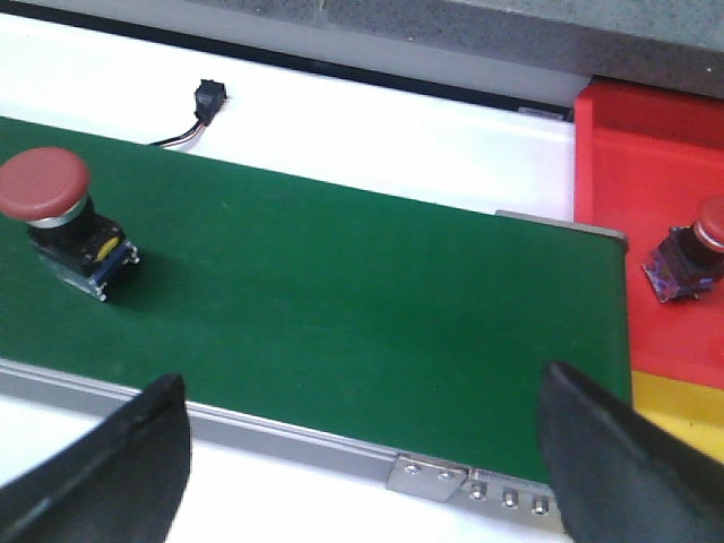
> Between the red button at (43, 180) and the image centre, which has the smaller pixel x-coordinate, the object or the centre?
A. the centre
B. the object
B.
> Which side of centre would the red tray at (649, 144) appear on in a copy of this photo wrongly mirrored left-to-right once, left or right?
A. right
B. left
B.
